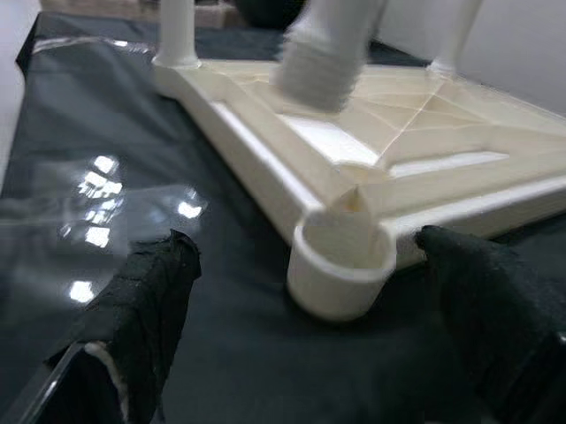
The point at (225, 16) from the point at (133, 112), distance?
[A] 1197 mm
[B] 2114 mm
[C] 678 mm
[C]
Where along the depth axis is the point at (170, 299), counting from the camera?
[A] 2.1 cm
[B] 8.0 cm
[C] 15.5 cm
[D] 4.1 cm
[B]
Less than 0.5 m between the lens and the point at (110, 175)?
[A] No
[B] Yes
[B]
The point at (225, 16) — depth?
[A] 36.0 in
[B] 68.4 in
[A]
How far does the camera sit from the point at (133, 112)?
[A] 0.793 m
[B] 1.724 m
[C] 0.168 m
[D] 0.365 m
[D]
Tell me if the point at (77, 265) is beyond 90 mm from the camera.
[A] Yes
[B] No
[A]
